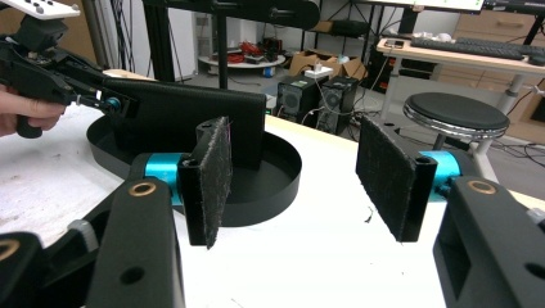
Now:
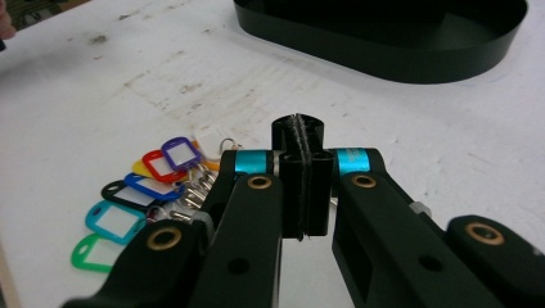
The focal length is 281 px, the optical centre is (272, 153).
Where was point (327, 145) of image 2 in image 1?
hidden
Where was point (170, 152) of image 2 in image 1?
out of view
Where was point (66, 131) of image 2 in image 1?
out of view
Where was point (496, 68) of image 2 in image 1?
[282, 213]
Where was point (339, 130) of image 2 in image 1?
hidden
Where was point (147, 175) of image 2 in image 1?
out of view
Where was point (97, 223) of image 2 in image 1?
out of view
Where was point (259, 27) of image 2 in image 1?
[103, 160]
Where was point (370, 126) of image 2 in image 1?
hidden
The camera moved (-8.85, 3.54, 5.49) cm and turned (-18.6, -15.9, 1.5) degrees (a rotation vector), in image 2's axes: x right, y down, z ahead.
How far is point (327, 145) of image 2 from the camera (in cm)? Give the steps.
Match in image 1: hidden, so can't triangulate
Depth by eye ~ 19.4 cm
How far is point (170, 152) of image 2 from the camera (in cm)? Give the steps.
Match in image 1: out of view, so can't triangulate
Depth by eye ~ 20.1 cm
